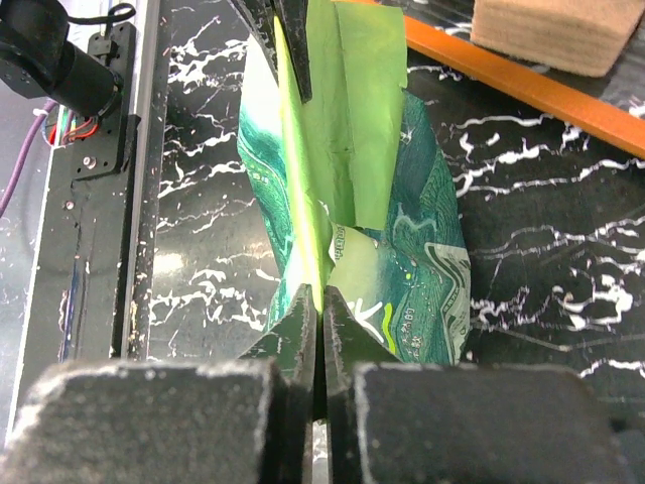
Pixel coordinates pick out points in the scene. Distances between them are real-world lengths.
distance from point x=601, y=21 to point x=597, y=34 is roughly 0.8 centimeters
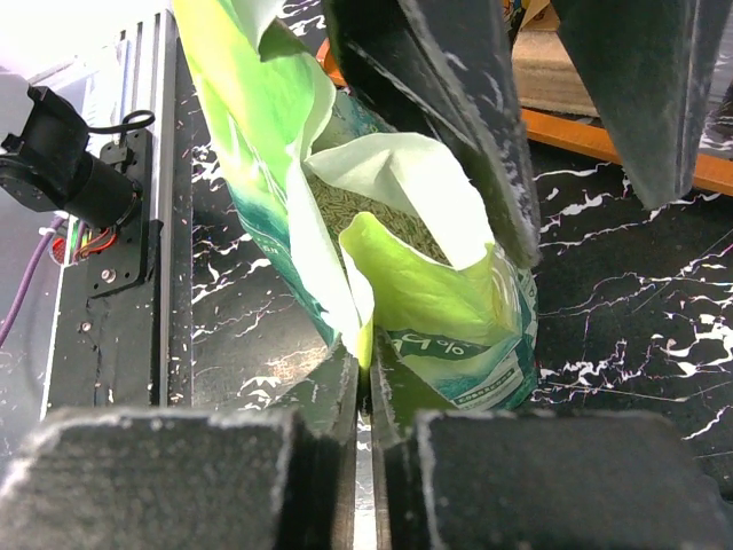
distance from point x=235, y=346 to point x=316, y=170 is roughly 29.2 centimeters
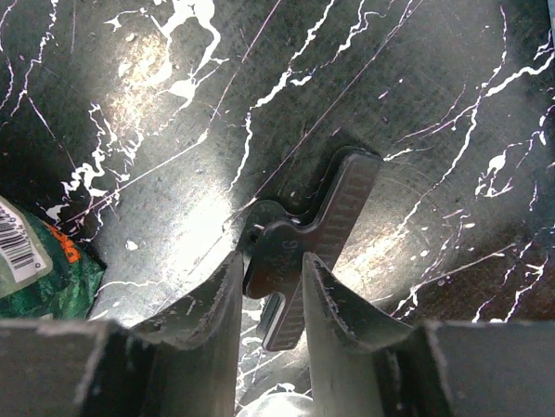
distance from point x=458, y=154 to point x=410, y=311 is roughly 7.7 centimeters
